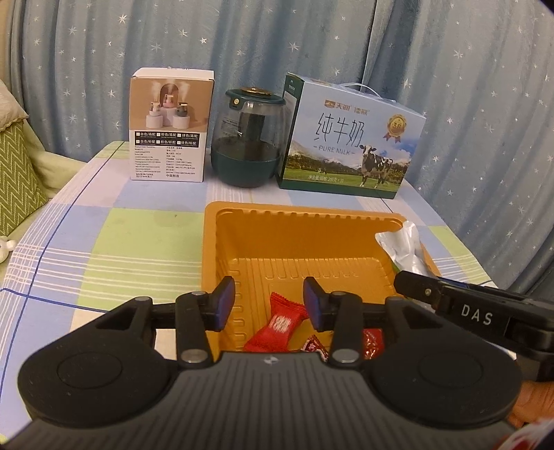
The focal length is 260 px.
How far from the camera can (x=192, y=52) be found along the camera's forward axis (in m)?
0.591

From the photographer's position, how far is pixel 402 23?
0.480 metres

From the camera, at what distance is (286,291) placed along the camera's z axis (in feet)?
0.949

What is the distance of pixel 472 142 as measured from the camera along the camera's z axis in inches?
23.58

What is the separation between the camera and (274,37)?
573mm

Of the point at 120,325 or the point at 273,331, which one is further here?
the point at 273,331

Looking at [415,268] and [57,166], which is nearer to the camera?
[415,268]

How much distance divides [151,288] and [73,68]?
0.973 m

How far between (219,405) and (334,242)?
0.990 feet

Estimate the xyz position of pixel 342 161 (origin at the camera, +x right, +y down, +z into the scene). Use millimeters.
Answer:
(135, -109, 465)

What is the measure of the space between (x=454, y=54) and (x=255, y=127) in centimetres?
62.8

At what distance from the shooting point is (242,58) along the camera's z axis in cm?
59.3

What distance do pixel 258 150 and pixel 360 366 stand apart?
0.395 meters

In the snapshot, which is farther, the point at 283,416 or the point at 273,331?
the point at 273,331

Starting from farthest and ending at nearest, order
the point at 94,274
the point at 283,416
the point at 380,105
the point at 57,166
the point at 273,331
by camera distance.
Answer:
the point at 57,166
the point at 380,105
the point at 94,274
the point at 273,331
the point at 283,416

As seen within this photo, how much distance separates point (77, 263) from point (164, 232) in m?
0.129

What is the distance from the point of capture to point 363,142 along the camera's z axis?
0.447 meters

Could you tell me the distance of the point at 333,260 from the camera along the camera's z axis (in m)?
0.341

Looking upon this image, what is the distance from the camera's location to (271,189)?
471 mm

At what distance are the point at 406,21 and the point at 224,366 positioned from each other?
0.794 m

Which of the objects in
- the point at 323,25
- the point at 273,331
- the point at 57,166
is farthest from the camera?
the point at 57,166

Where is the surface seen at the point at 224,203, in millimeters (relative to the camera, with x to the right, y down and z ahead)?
(-51, -18, 284)

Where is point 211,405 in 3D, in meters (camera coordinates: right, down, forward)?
(-0.012, 0.039, 0.043)
